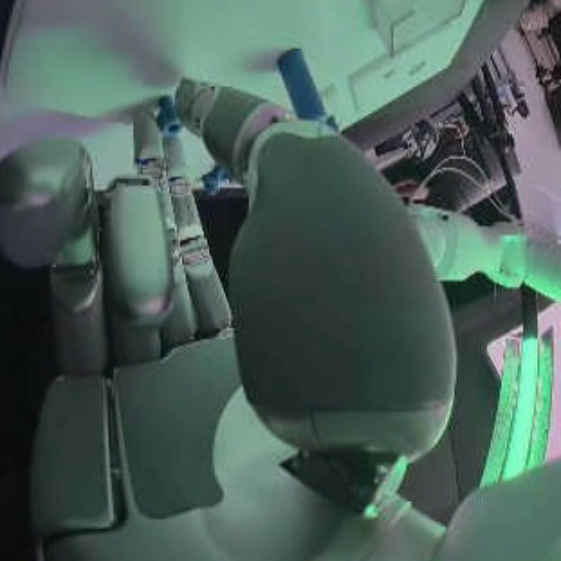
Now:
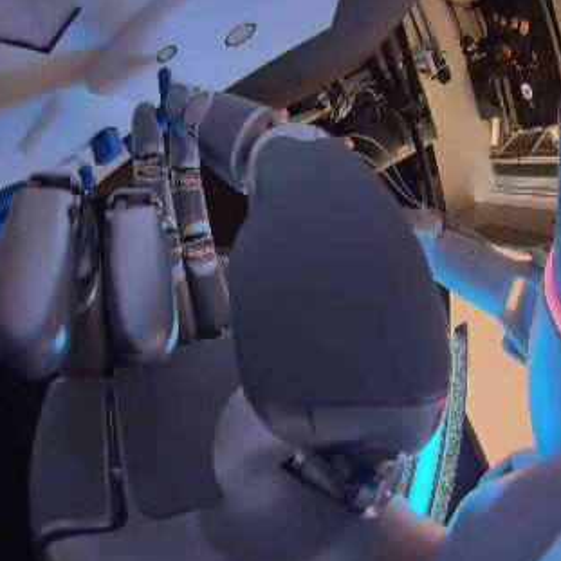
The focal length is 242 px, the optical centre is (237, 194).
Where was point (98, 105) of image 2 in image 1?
[343, 100]
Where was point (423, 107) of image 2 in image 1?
[508, 135]
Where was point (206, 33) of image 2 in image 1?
[406, 68]
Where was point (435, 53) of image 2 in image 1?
[514, 85]
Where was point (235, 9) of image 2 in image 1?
[421, 57]
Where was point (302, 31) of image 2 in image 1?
[434, 71]
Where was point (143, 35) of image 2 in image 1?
[391, 63]
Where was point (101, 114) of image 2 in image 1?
[338, 107]
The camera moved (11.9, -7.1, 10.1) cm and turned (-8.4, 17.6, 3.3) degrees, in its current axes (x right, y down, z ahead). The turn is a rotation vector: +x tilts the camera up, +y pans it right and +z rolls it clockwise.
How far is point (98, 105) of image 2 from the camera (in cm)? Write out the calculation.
Same point in image 1: (343, 100)
Lens distortion: too large to triangulate
Estimated depth ≈ 13.5 cm
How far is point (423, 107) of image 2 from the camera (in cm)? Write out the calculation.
Same point in image 1: (508, 135)
Lens distortion: too large to triangulate
Estimated depth ≈ 50.6 cm
